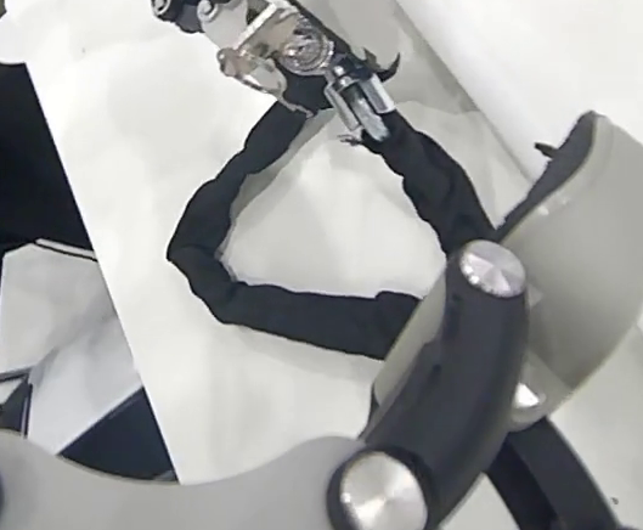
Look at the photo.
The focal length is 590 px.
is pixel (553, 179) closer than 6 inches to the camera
Yes.

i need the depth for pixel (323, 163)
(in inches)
Estimated at 13.5 inches.

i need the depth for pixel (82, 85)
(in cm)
That's 45.5 centimetres.

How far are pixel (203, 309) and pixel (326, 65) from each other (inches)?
Approximately 9.0 inches.

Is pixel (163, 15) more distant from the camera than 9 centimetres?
Yes.

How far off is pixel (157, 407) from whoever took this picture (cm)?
Around 37.9 centimetres.

